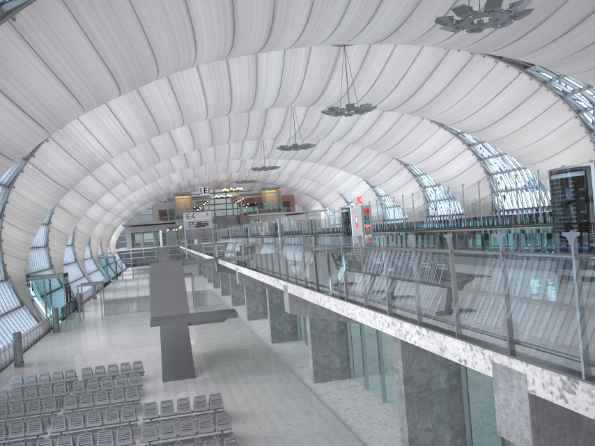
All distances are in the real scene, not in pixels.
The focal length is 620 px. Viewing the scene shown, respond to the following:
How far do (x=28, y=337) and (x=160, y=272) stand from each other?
15028mm

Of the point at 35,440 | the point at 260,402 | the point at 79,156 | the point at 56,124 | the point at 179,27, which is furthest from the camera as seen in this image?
the point at 79,156

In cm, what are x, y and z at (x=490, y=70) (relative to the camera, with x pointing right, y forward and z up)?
(1526, 4839, 1207)

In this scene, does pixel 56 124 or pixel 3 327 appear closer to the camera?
pixel 56 124

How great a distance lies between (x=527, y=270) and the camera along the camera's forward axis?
4916 millimetres

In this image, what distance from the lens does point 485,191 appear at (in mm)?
17521

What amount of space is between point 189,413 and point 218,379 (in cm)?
578

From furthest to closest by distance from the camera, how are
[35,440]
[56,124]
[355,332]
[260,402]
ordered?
[56,124] → [355,332] → [260,402] → [35,440]

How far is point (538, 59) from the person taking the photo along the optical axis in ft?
128

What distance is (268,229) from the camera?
53.7 meters

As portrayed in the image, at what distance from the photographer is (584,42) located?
116ft

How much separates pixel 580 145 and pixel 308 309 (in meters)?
46.1

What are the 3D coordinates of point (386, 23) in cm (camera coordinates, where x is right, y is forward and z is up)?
(483, 3339, 1084)

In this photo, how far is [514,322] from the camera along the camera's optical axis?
203 inches

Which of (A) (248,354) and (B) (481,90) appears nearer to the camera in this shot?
(A) (248,354)

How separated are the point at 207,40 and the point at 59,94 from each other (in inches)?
292

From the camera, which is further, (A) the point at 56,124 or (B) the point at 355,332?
(A) the point at 56,124

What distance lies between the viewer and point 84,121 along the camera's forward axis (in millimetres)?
43013

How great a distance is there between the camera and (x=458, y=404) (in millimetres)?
15659

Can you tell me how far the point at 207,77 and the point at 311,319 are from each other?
82.5 feet

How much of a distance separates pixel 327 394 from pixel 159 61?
1790cm

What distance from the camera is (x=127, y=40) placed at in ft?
90.6

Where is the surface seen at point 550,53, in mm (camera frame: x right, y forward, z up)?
(15447, 37409, 10375)
